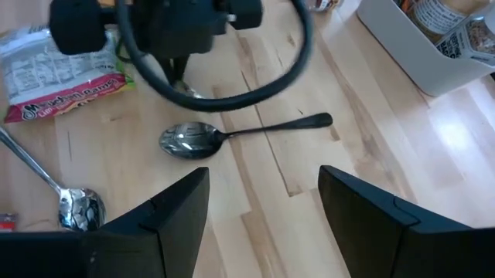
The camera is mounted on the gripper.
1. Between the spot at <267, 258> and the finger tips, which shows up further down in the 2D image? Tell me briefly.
The spot at <267, 258> is further down in the 2D image.
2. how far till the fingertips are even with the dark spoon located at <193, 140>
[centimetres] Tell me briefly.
Approximately 14.9 cm.
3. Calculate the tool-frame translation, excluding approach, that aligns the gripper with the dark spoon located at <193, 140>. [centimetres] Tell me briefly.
Shift 6.5 cm left and 4.0 cm down.
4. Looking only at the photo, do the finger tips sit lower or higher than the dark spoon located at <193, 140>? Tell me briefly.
The finger tips are lower in the photo.
